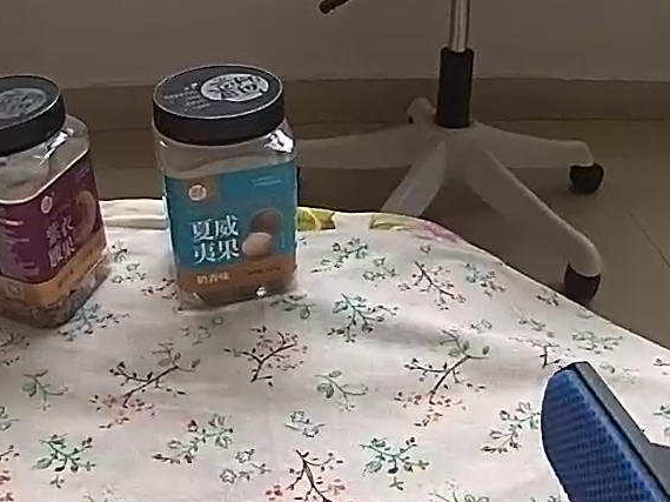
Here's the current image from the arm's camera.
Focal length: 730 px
object width the blue-label jar @ (222, 144) (mm): 92
the blue-label jar @ (222, 144) size along longest axis (mm): 175
measured depth of the blue-label jar @ (222, 144) (mm): 482
